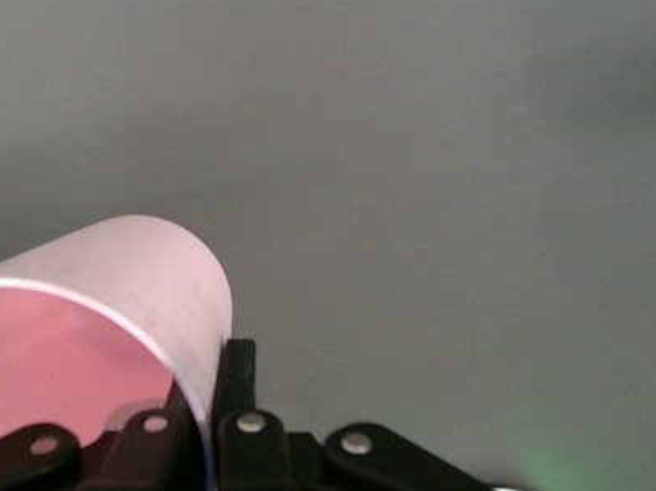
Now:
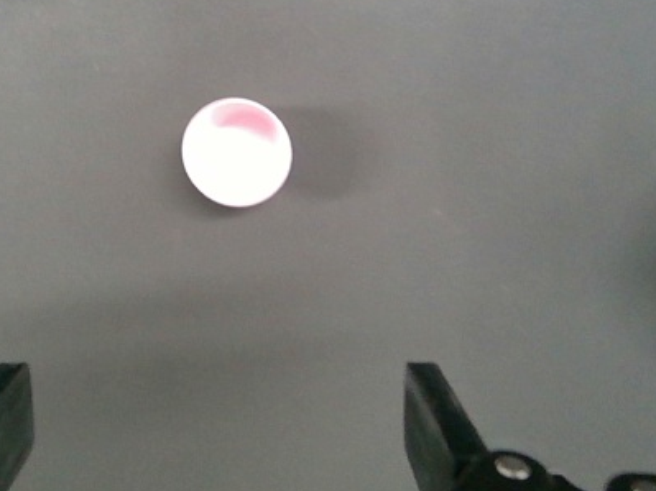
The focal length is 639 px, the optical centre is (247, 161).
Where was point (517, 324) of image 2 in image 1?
[595, 207]
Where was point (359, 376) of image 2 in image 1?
[449, 270]
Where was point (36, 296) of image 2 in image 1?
hidden
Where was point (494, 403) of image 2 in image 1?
[573, 277]
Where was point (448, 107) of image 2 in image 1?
[530, 9]
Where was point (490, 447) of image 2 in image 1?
[569, 315]
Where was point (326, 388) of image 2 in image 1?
[419, 283]
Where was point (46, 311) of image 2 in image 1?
hidden
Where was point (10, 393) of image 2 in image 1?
on the gripper
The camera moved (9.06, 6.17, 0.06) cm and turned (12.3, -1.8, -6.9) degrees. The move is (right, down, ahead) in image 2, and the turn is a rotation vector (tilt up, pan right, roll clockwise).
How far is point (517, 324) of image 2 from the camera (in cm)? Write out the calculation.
Same point in image 1: (595, 207)
Lens distortion: small
Without the rotation = (595, 207) rotated by (-12.3, 1.8, 6.9) degrees = (622, 398)
Shift in x = 622 − 517 = 105 px
Pixels from centre = 622 − 247 = 375 px
Depth = (focal length × move right − pixels from centre × move ahead) / shift = (639 × 9.06 − 375 × 0.06) / 105 = (5789.34 − 22.5) / 105 = 5766.84 / 105 = 54.9 cm
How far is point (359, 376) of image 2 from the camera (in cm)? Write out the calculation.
Same point in image 1: (449, 270)
Lens distortion: small
Without the rotation = (449, 270) rotated by (-12.3, 1.8, 6.9) degrees = (461, 448)
Shift in x = 461 − 359 = 102 px
Pixels from centre = 461 − 247 = 214 px
Depth = (focal length × move right − pixels from centre × move ahead) / shift = (639 × 9.06 − 214 × 0.06) / 102 = (5789.34 − 12.84) / 102 = 5776.5 / 102 = 56.6 cm
